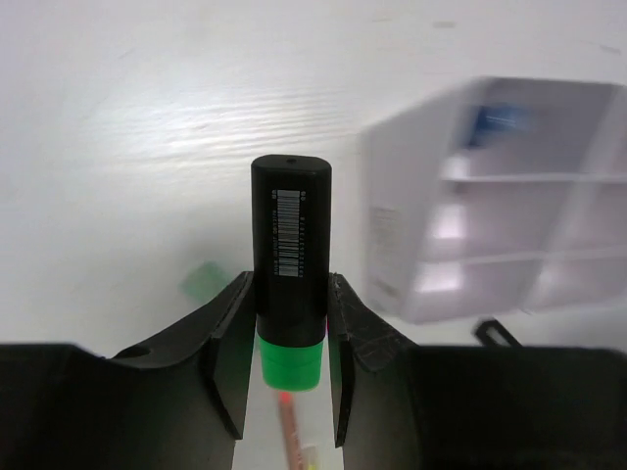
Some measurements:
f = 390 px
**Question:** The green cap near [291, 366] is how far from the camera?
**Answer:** Maybe 0.15 meters.

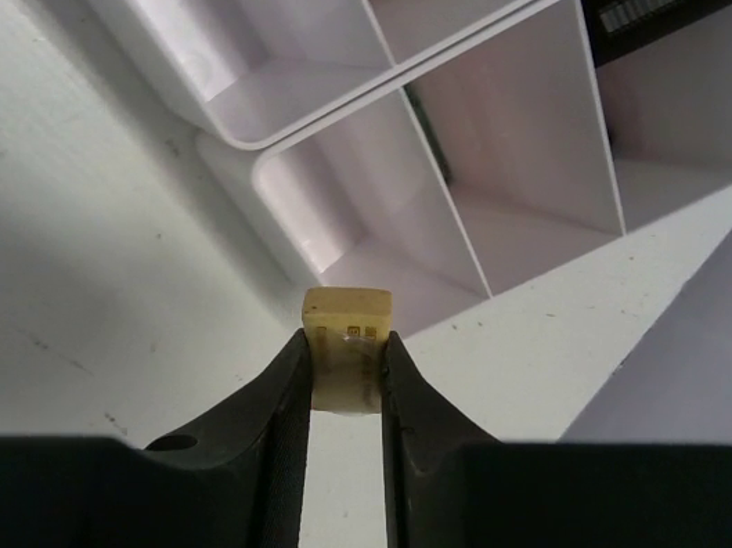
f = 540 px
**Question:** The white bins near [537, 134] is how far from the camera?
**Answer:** Maybe 0.20 meters.

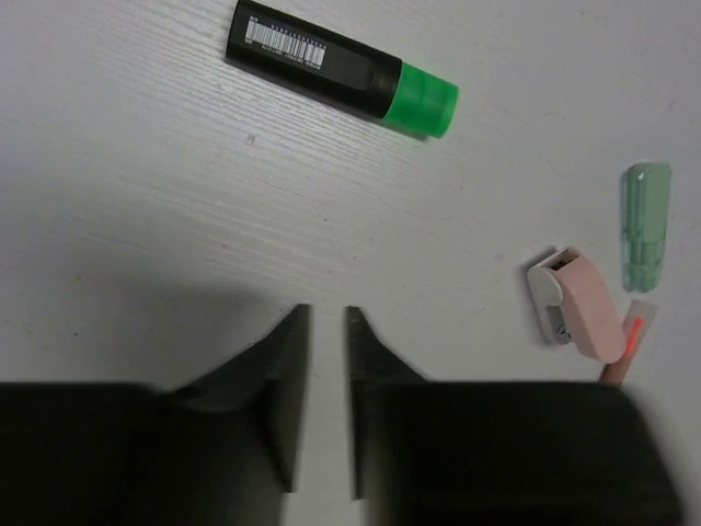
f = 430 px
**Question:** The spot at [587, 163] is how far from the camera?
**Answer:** Maybe 0.25 meters.

